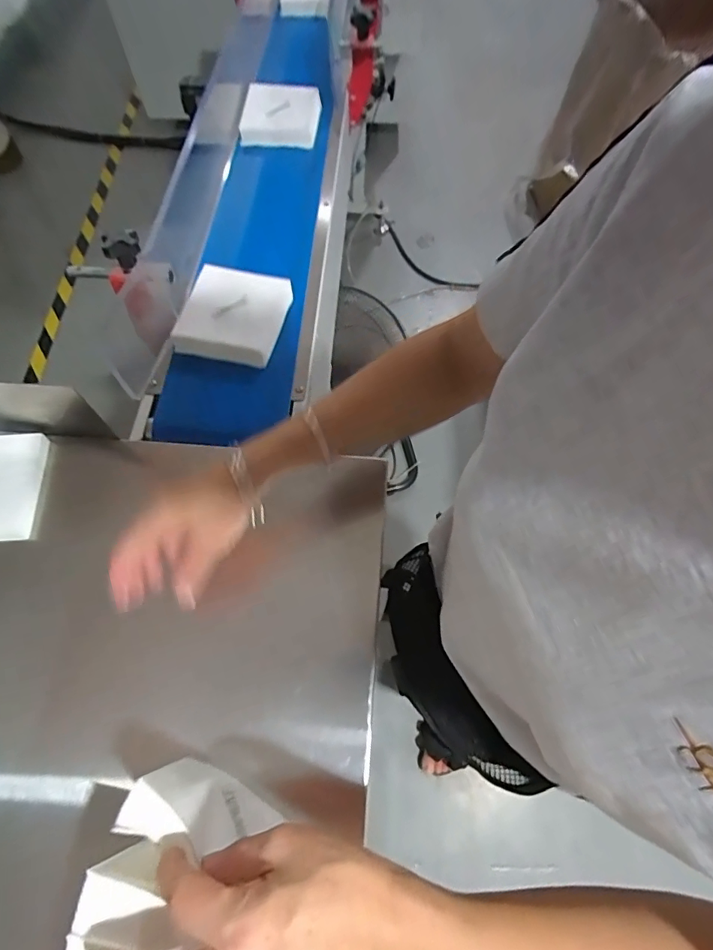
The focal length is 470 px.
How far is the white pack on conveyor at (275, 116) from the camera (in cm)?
76.8
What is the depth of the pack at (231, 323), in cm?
59.4
